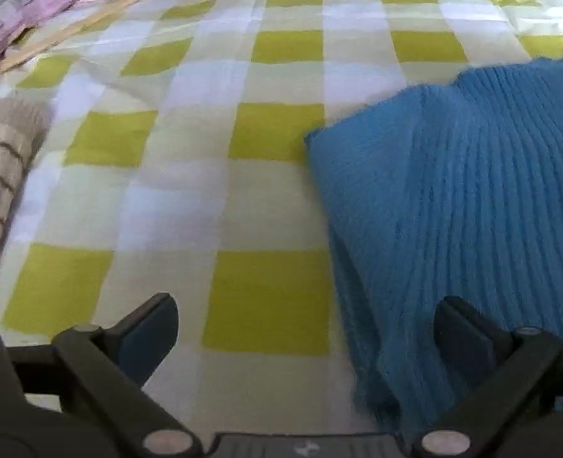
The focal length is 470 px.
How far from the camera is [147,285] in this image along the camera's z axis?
22.5 cm

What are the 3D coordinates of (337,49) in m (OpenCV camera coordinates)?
(0.043, -0.139, 0.349)

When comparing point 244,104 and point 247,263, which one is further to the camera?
point 244,104

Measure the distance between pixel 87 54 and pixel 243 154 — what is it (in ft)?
0.782

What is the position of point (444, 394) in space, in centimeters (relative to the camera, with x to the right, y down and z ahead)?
(4.9, 5.1, 13.3)

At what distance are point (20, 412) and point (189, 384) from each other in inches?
5.18

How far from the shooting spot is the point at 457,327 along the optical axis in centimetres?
11.9

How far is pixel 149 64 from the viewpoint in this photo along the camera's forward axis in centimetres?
36.1

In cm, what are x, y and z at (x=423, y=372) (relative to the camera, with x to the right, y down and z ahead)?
(4.5, 4.7, 14.2)

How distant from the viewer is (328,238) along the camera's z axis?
223 millimetres

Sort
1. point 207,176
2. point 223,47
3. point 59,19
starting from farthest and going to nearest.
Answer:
1. point 59,19
2. point 223,47
3. point 207,176

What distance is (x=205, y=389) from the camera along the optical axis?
0.617 ft

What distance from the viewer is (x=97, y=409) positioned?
7.0cm

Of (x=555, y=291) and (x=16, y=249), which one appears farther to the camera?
(x=16, y=249)

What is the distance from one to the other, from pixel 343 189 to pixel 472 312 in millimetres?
98

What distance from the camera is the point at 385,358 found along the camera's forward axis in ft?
0.498

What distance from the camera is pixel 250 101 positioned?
307 millimetres

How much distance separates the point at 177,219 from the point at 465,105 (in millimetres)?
164

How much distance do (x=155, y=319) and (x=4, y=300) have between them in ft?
0.491

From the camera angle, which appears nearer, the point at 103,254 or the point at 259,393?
the point at 259,393

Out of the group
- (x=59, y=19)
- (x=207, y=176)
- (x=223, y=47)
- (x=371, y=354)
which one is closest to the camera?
(x=371, y=354)

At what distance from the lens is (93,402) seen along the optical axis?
0.072 metres

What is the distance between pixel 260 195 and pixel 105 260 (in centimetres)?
8.9
